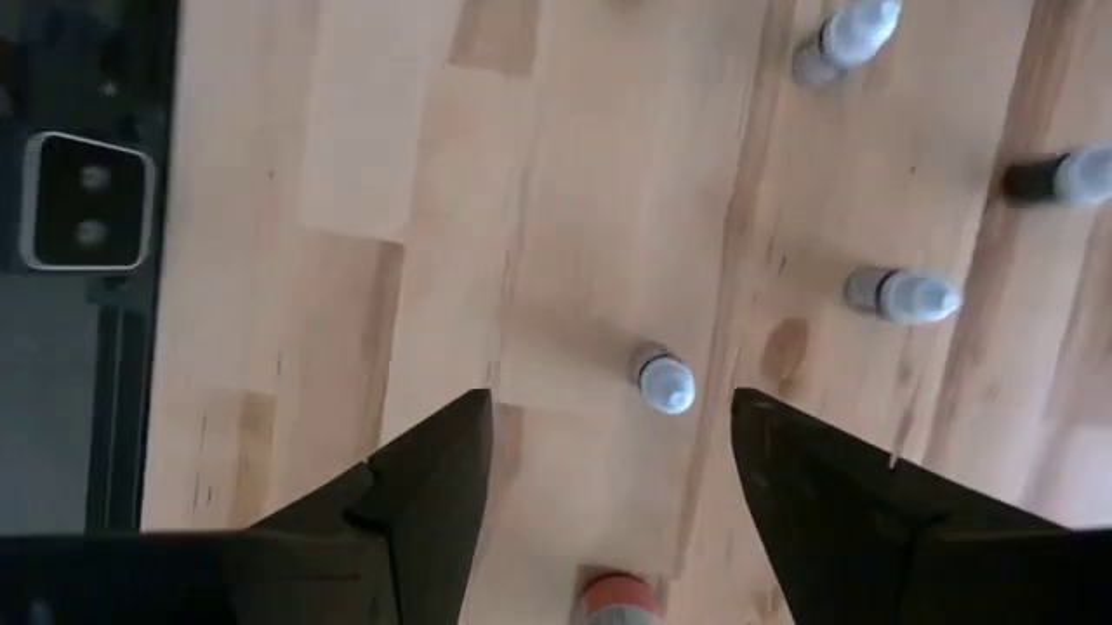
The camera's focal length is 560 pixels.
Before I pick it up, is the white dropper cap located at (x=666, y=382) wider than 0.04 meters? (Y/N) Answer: N.
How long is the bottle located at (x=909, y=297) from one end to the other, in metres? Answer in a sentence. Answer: It's 0.043 meters long.
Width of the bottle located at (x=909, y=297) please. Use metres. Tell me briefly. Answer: About 0.018 meters, judging by the image.
